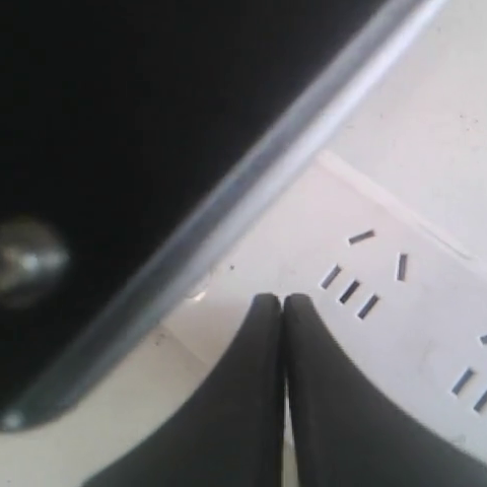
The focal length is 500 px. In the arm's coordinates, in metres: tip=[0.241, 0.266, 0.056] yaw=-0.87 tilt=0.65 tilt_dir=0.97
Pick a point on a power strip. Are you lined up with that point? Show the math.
Power strip: pixel (425, 325)
Going straight down, the gripper lands at: (293, 353)
Offset right in the image ≈ 0.042 m
Offset up in the image ≈ 0.010 m
Image right, in the arm's axes = (cos(yaw), sin(yaw)) = (cos(-0.87), sin(-0.87)) = (0.645, -0.764)
Image up, in the arm's axes = (-sin(yaw), cos(yaw)) = (0.764, 0.645)
Move = offset right * image right + offset up * image up = 0.042 * (0.645, -0.764) + 0.010 * (0.764, 0.645) = (0.035, -0.026) m
New position = tip + move = (0.241, 0.266) + (0.035, -0.026) = (0.276, 0.240) m
Length of the move = sqrt(0.035^2 + (-0.026)^2) = 0.044 m
Lined up (within 0.02 m)? 0.044 >= 0.02, so no
